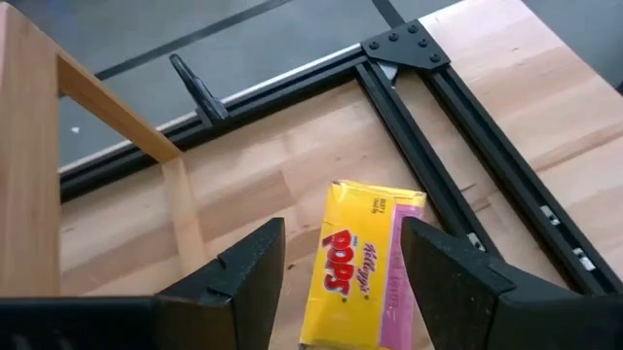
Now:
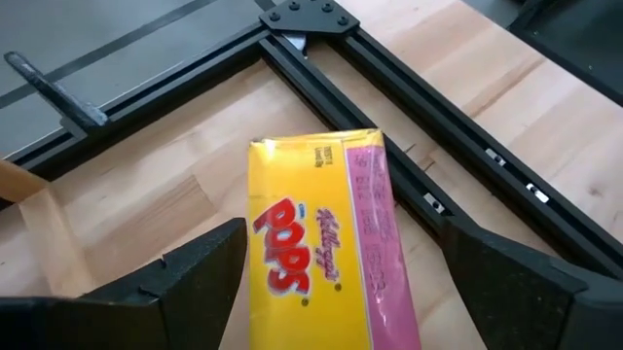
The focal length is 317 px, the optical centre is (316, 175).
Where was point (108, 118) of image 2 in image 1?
[228, 113]
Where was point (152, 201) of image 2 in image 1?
[248, 184]
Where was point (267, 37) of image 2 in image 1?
[363, 62]
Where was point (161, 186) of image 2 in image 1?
[257, 173]
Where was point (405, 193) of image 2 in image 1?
[452, 227]
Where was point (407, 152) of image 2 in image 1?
[464, 190]
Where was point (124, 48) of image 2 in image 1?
[241, 22]
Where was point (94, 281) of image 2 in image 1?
[202, 236]
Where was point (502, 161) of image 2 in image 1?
[556, 221]
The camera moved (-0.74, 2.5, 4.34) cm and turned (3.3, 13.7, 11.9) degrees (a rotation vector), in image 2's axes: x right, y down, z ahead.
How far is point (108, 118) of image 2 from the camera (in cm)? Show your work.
In image 1: (228, 113)
Lens distortion: small
Corrected for the turn = (228, 113) rotated by (-3.3, -13.7, -11.9) degrees = (130, 156)
Parallax in y = 156 − 118 = 38 px
Pixels from centre = 156 − 175 = -19 px
Depth = (focal length × move down − pixels from centre × move ahead) / parallax = (317 × 2.5 − (-19) × 4.34) / 38 = (792.5 − (-82.46)) / 38 = 874.96 / 38 = 23.0 cm
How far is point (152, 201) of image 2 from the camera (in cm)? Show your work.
In image 1: (248, 184)
Lens distortion: small
Corrected for the turn = (248, 184) rotated by (-3.3, -13.7, -11.9) degrees = (168, 227)
Parallax in y = 227 − 201 = 26 px
Pixels from centre = 227 − 175 = 52 px
Depth = (focal length × move down − pixels from centre × move ahead) / parallax = (317 × 2.5 − 52 × 4.34) / 26 = (792.5 − 225.68) / 26 = 566.82 / 26 = 21.8 cm
